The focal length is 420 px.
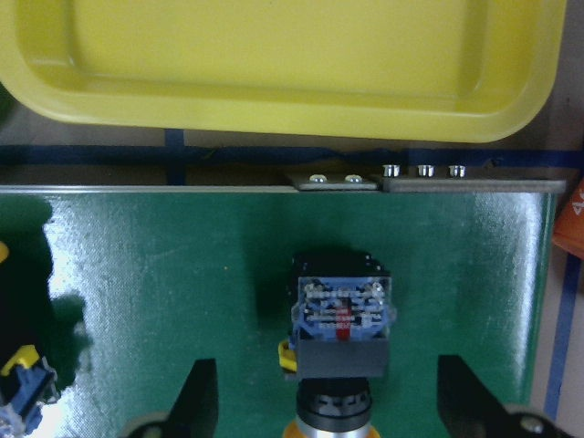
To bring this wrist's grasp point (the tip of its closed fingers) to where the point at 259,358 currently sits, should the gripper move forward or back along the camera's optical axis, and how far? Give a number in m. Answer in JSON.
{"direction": "forward", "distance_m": 0.021}

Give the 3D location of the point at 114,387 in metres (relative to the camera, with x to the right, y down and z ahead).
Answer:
(-0.076, 0.071, 0.178)

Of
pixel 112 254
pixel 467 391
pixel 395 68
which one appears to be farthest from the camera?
pixel 395 68

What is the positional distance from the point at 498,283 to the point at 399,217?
54mm

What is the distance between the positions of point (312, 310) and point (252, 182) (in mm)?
98

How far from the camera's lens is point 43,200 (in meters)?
0.160

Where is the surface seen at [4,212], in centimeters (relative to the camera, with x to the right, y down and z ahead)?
(-11.0, -0.3, 16.0)

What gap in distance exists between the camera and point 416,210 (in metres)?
0.173

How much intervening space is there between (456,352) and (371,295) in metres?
0.060

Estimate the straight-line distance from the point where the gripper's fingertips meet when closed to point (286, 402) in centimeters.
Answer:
3.7

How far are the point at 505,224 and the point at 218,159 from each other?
0.142 metres

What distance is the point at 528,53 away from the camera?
0.205 m

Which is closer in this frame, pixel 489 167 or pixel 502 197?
pixel 502 197

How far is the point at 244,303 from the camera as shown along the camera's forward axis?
0.175m

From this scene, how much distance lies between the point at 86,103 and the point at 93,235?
2.58 inches

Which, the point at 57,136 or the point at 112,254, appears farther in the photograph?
the point at 57,136

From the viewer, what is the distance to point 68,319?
0.562 feet

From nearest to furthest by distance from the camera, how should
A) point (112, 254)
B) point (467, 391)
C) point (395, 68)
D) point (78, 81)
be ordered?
point (467, 391), point (112, 254), point (78, 81), point (395, 68)

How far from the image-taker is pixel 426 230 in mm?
175

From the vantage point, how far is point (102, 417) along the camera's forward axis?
18.1 cm

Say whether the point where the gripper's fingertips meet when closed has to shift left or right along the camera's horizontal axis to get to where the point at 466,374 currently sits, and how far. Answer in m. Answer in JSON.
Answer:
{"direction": "right", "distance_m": 0.042}

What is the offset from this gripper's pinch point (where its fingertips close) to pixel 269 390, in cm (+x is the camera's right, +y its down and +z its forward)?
(-2.2, 1.7, 2.4)

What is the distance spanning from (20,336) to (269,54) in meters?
0.171

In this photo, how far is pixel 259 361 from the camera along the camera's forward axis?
181mm

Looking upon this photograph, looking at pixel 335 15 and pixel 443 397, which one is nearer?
pixel 443 397

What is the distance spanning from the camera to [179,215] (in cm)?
16.6

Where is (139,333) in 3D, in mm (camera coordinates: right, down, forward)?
(-64, 47, 175)
